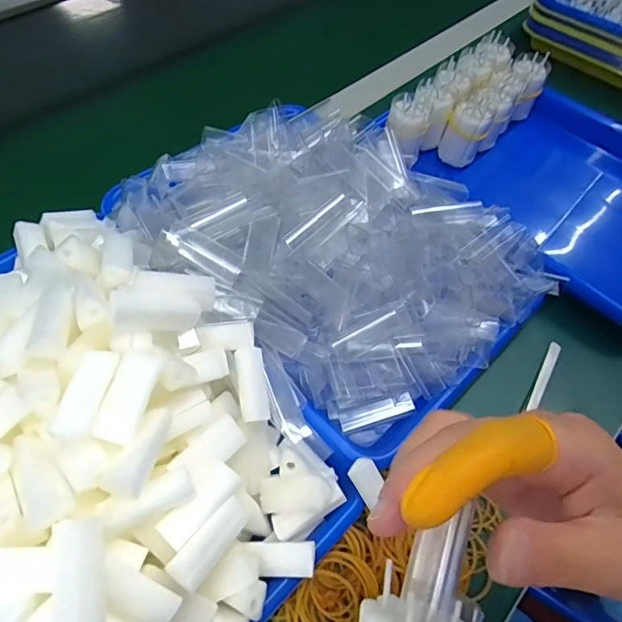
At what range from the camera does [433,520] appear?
0.157m

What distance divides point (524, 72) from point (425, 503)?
0.541m

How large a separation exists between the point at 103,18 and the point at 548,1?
168.0 centimetres

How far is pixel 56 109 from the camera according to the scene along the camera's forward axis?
1765 millimetres

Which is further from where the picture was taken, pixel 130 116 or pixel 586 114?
pixel 130 116

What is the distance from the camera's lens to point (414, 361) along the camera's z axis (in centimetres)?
35.5

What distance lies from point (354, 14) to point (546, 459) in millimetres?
1753

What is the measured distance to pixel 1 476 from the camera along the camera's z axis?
226 mm

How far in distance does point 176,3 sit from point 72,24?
1.279ft

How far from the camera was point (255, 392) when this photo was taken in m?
0.299

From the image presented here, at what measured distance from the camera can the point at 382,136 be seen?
1.325 feet

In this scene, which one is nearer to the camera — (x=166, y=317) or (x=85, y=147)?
(x=166, y=317)

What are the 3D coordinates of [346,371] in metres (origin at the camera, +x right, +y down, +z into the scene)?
(0.025, 0.044, 0.349)

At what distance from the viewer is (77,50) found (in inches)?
68.12

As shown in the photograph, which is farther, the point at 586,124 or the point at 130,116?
the point at 130,116

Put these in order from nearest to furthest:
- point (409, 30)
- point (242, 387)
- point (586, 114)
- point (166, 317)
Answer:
1. point (166, 317)
2. point (242, 387)
3. point (586, 114)
4. point (409, 30)

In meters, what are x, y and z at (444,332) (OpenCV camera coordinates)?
(0.099, 0.016, 0.361)

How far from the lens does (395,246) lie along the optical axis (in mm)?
368

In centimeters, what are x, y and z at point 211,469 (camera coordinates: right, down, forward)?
(-5.3, 8.5, 26.1)

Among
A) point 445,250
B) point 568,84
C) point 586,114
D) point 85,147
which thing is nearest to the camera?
point 445,250

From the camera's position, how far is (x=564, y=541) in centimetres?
17.1

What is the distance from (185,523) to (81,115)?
6.448ft
